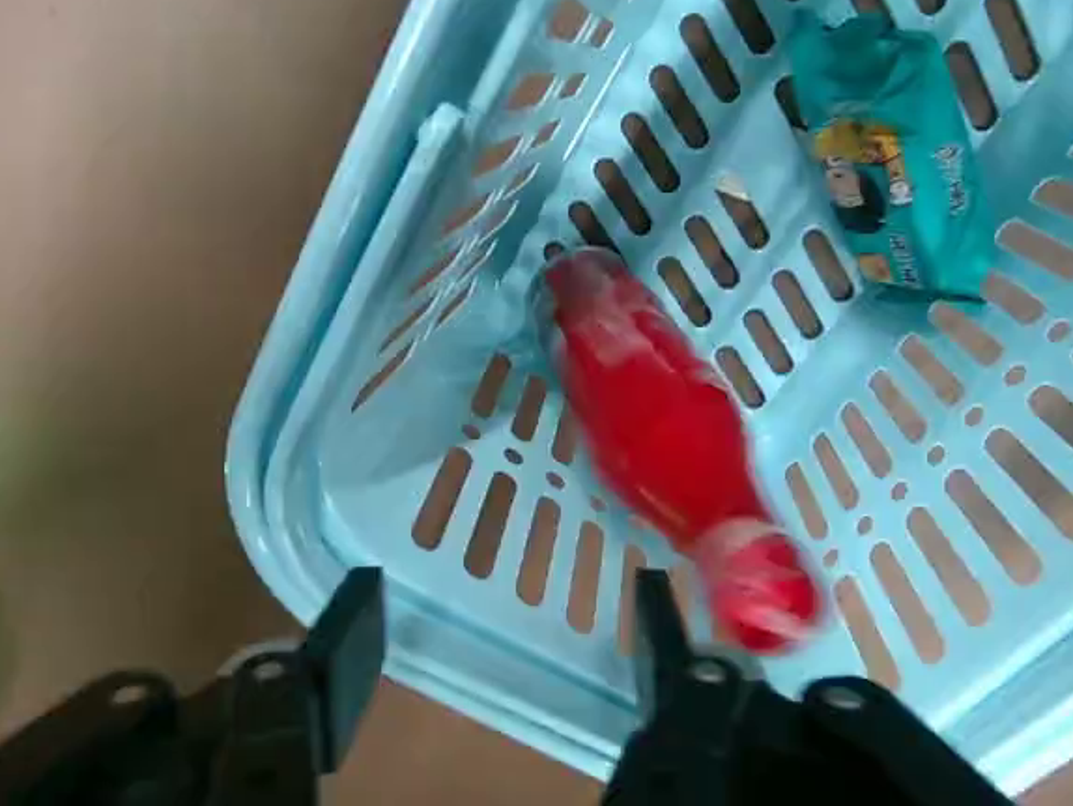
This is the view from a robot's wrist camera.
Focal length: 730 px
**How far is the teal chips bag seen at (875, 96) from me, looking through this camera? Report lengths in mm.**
approximately 255 mm

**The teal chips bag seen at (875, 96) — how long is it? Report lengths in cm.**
approximately 10.9 cm

